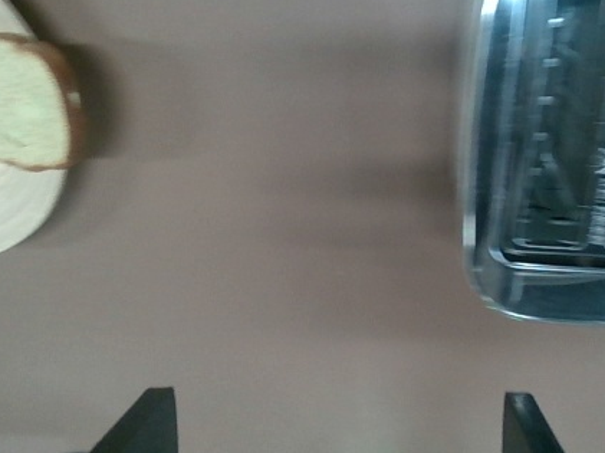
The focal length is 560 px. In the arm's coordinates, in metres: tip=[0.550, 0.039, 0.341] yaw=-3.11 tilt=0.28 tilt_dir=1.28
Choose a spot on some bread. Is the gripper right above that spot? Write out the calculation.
Bread: pixel (9, 84)
Where the gripper would land: (400, 124)
Offset right in the picture ≈ -0.317 m
Offset up in the picture ≈ 0.041 m
Picture right, in the arm's axes = (cos(yaw), sin(yaw)) = (cos(-3.11), sin(-3.11)) = (-1.000, -0.032)
Picture up, in the arm's axes = (-sin(yaw), cos(yaw)) = (0.032, -1.000)
Move = offset right * picture right + offset up * picture up = -0.317 * (-1.000, -0.032) + 0.041 * (0.032, -1.000) = (0.318, -0.031) m
Goal = tip + move = (0.550, 0.039) + (0.318, -0.031) = (0.868, 0.008) m
Distance to move = sqrt(0.318^2 + (-0.031)^2) = 0.320 m
Lined up (within 0.02 m)? 0.320 >= 0.02, so no
